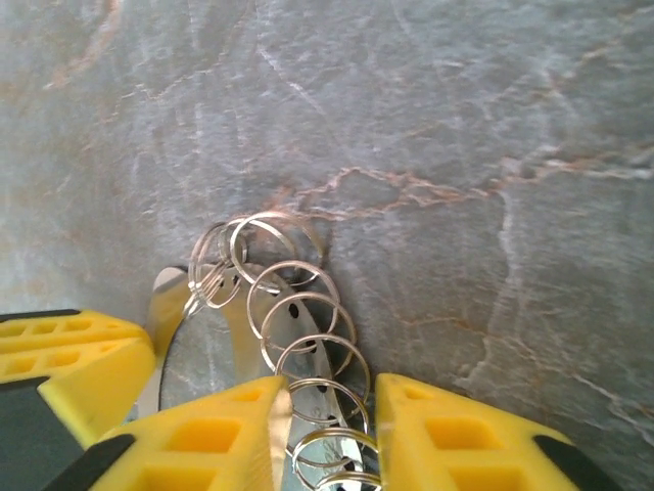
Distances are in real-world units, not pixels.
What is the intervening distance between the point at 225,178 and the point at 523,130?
84mm

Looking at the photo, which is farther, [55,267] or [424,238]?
[55,267]

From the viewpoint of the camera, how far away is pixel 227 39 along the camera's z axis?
11.0 cm

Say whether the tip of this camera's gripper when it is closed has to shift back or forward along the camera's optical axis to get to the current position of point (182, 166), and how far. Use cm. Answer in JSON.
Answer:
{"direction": "forward", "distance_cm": 4.2}

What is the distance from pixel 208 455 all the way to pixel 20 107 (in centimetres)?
27.9

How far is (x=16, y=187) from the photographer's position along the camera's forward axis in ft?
0.926

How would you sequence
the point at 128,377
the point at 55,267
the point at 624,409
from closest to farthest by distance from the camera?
the point at 624,409 < the point at 128,377 < the point at 55,267

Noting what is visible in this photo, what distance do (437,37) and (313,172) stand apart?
0.040 meters

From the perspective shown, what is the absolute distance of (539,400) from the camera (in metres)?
0.071

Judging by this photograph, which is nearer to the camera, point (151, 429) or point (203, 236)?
point (151, 429)

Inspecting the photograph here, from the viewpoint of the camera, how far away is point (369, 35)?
81 mm

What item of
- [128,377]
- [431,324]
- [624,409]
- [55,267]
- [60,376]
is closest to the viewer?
[624,409]

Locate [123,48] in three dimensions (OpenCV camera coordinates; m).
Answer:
(-0.079, -0.073, 0.150)

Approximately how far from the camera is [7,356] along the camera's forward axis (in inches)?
5.47

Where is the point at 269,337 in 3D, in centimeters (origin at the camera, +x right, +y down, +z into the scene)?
(-1.7, 2.7, 11.3)

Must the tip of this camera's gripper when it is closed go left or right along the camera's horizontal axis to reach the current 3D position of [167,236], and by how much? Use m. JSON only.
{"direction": "left", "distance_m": 0.062}

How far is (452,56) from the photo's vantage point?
7.1 centimetres

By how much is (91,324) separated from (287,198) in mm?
120

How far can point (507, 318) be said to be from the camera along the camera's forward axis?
0.072 meters

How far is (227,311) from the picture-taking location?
0.421 ft

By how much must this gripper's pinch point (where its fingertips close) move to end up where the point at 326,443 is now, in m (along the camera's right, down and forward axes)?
(-0.002, 0.017, 0.010)

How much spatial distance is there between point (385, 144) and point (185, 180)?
0.080 metres

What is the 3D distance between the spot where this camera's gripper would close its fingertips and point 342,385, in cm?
0.7

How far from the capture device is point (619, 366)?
0.062 meters

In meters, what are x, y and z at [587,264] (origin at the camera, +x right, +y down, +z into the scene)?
(0.040, 0.004, 0.063)

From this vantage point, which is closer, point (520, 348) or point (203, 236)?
point (520, 348)
